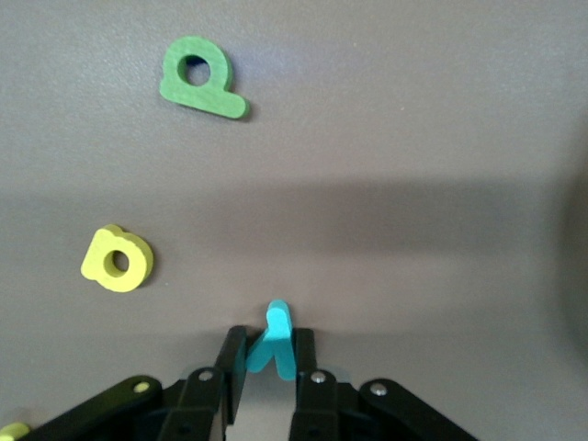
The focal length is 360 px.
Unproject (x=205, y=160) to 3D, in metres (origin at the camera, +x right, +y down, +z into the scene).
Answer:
(-0.036, -0.025, 0.142)

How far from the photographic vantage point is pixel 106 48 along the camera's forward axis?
13.4cm

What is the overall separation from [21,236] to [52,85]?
6.5 centimetres

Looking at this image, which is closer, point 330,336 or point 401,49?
point 401,49

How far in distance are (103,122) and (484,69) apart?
5.81 inches

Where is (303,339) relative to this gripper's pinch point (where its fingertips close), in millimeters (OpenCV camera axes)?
(14, -12, -18)

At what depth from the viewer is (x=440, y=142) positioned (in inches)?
5.40

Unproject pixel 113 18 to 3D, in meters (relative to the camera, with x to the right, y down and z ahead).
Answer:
(-0.068, -0.076, 0.131)

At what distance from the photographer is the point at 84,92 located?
13.7 centimetres

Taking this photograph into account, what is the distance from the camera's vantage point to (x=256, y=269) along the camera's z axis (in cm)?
15.1

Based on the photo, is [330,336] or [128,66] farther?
[330,336]

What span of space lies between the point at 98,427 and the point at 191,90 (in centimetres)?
11.0

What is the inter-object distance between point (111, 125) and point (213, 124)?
0.041 m

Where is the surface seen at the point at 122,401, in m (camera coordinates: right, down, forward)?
(-0.051, 0.053, 0.104)

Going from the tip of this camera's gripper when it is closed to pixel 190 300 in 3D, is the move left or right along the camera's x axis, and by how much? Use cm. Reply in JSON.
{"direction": "left", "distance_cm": 3.5}

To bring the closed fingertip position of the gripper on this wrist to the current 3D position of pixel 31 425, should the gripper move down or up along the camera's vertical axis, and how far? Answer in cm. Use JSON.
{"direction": "down", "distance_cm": 4.0}

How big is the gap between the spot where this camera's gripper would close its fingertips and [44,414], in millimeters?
117

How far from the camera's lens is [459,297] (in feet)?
0.495

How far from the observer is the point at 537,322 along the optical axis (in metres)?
0.152

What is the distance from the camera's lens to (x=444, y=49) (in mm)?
130

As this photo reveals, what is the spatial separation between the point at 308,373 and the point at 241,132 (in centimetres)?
9.2

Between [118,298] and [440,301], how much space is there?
0.141m

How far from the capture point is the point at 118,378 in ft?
0.543

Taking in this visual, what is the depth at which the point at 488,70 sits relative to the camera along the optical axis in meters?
0.131

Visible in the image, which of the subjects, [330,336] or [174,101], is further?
[330,336]
